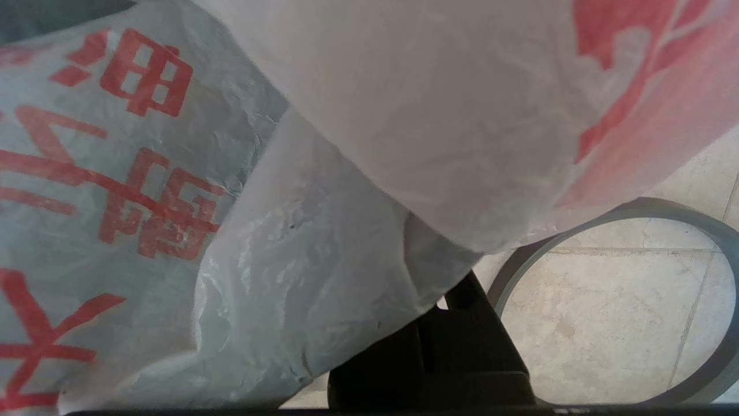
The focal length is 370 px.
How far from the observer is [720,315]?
13.56 inches

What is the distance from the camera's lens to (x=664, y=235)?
0.319m

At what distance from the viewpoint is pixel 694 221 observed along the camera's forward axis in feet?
1.014

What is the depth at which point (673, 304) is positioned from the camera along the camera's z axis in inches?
13.46

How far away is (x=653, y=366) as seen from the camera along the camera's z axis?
0.364m

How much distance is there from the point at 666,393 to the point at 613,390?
2.18 inches

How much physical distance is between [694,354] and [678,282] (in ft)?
0.294

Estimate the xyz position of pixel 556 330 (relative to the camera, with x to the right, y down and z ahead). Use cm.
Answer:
(18.1, 11.9, 35.4)

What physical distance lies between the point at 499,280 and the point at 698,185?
0.182 m

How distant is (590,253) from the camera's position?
0.327 m

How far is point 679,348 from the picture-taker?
1.171 feet

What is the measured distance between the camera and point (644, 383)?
37.1 centimetres

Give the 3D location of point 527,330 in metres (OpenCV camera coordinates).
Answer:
(0.154, 0.120, 0.356)

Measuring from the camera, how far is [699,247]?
1.059ft

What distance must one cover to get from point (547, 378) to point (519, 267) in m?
0.139

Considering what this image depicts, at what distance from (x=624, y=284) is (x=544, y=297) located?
0.074 m

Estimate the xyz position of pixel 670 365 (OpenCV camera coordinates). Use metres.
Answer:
(0.304, 0.159, 0.364)

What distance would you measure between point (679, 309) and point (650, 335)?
3.6cm
